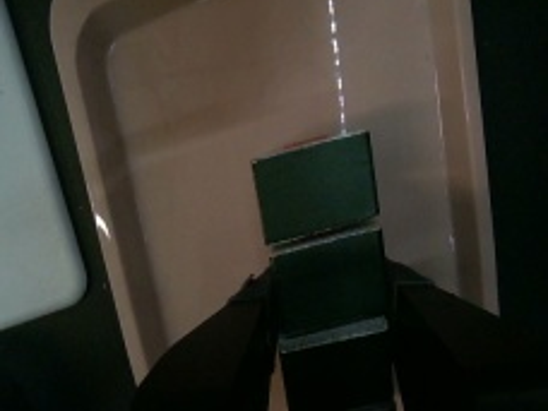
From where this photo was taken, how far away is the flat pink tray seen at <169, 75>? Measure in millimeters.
About 147 millimeters.
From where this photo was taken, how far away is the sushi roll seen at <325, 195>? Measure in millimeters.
About 112 millimeters.
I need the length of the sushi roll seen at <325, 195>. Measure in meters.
About 0.035 meters.
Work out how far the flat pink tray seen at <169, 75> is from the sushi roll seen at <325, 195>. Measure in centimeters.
About 7.9 centimeters.
